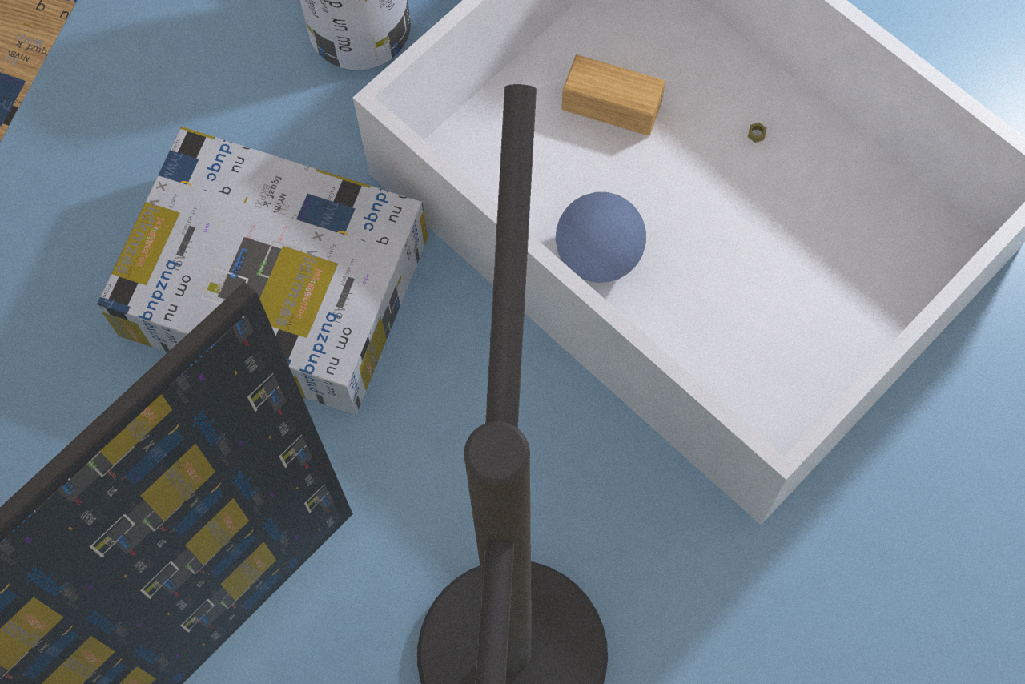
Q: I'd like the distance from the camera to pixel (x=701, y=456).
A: Close to 1.107 meters.
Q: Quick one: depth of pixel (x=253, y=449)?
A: About 0.797 meters from the camera.
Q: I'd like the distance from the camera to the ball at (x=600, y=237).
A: The depth is 1.125 meters.
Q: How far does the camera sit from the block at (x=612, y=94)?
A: Looks like 1.198 meters.
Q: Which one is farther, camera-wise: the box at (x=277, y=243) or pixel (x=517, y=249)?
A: The box at (x=277, y=243), it's more distant.
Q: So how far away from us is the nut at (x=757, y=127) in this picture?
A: That's 1.222 meters.
